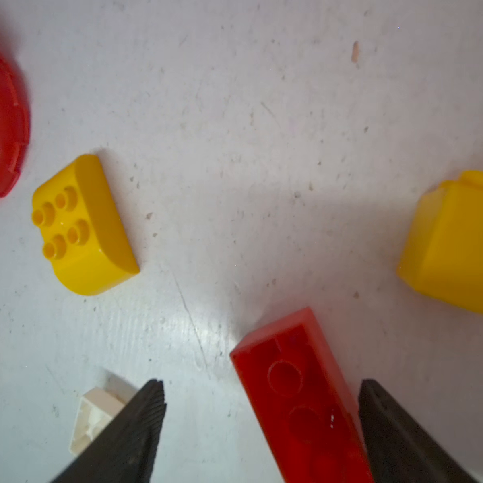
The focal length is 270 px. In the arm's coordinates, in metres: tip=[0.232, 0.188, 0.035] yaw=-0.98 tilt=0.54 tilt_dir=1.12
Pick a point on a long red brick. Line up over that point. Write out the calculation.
Long red brick: pixel (300, 397)
Where the gripper would land: (265, 387)
Gap right in the image ≈ 0.013 m
Gap up in the image ≈ -0.003 m
Image right, in the arm's axes = (cos(yaw), sin(yaw)) = (cos(-0.98), sin(-0.98)) = (0.557, -0.830)
Image up, in the arm's axes = (-sin(yaw), cos(yaw)) = (0.830, 0.557)
Move = gap right × image right + gap up × image up = 0.013 × (0.557, -0.830) + (-0.003) × (0.830, 0.557) = (0.005, -0.012) m
New position = tip + move = (0.232, 0.188) + (0.005, -0.012) = (0.237, 0.176) m
Distance to move = √(0.005² + (-0.012)²) = 0.013 m
Lined up already (within 0.02 m)? 0.013 < 0.02, so yes
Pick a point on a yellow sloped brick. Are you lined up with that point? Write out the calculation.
Yellow sloped brick: pixel (480, 254)
Where the gripper would land: (265, 387)
Gap right in the image ≈ 0.062 m
Gap up in the image ≈ 0.048 m
Image right, in the arm's axes = (cos(yaw), sin(yaw)) = (cos(-0.98), sin(-0.98)) = (0.557, -0.830)
Image up, in the arm's axes = (-sin(yaw), cos(yaw)) = (0.830, 0.557)
Move = gap right × image right + gap up × image up = 0.062 × (0.557, -0.830) + 0.048 × (0.830, 0.557) = (0.074, -0.025) m
New position = tip + move = (0.232, 0.188) + (0.074, -0.025) = (0.306, 0.163) m
Distance to move = √(0.074² + (-0.025)²) = 0.078 m
Lined up (within 0.02 m)? 0.078 ≥ 0.02, so no
